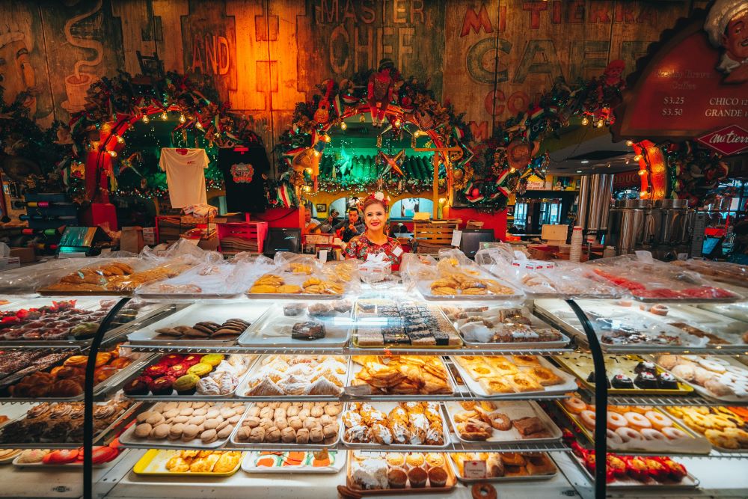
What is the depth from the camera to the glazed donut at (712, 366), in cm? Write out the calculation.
Edge pixels: (698, 361), (726, 370)
Physical size across the line of sight ≈ 21.8 cm
Size in pixels = √((726 − 698)² + (370 − 361)²) = 29 px
Focal length ≈ 310 px
Distance = focal length × physical size ÷ size in pixels = 310 × 21.8 ÷ 29 = 233.0 cm
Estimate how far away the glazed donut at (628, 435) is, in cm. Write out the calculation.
Edge pixels: (614, 431), (643, 439)
Physical size across the line of sight ≈ 20.5 cm
Size in pixels = √((643 − 614)² + (439 − 431)²) = 30 px
Distance = focal length × physical size ÷ size in pixels = 310 × 20.5 ÷ 30 = 211.8 cm
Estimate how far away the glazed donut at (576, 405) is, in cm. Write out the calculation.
Edge pixels: (562, 404), (586, 404)
Physical size across the line of sight ≈ 17.7 cm
Size in pixels = 586 − 562 = 24 px
Distance = focal length × physical size ÷ size in pixels = 310 × 17.7 ÷ 24 = 228.6 cm
